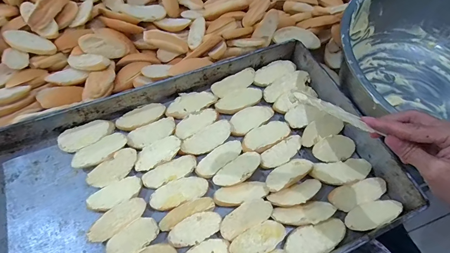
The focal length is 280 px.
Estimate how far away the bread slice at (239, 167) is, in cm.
45.6
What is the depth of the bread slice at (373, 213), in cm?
42.5
